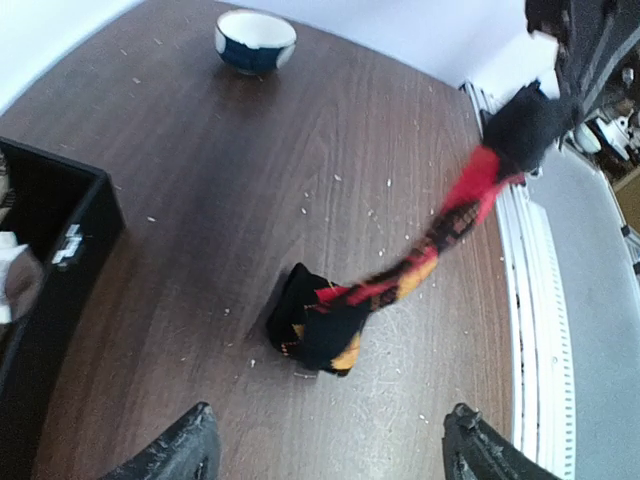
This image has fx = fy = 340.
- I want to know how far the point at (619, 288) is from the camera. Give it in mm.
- ~505 mm
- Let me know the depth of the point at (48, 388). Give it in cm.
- ~17.8 cm
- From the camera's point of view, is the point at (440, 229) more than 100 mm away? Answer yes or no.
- yes
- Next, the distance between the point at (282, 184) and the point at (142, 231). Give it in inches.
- ~6.0 in
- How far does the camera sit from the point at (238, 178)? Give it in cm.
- ~33.6 cm
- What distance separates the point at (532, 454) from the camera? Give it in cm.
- ~28.8 cm
